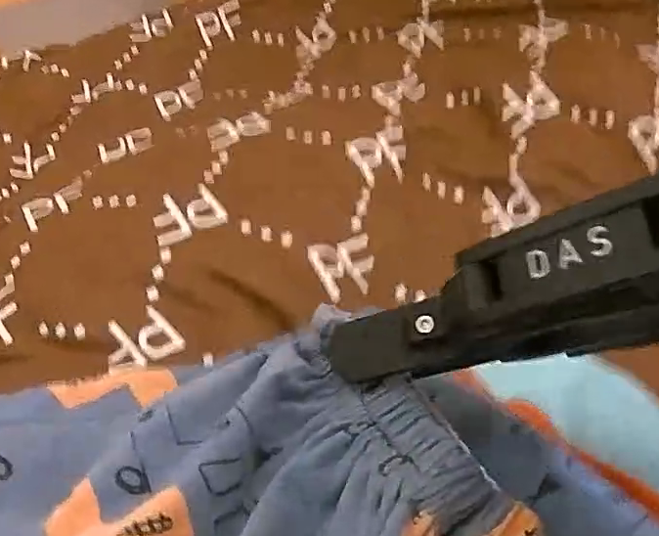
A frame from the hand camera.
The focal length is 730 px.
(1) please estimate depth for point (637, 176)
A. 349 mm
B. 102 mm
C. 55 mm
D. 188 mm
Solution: A
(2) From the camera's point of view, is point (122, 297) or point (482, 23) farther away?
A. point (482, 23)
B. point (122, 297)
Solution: A
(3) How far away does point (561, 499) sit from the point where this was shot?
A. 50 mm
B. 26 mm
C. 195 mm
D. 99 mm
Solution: C
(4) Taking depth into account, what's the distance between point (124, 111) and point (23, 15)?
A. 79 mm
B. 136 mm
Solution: B
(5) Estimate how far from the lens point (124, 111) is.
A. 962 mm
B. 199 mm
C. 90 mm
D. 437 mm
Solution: D
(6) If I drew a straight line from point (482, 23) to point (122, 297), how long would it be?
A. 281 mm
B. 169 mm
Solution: A
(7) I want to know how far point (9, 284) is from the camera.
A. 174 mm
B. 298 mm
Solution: B
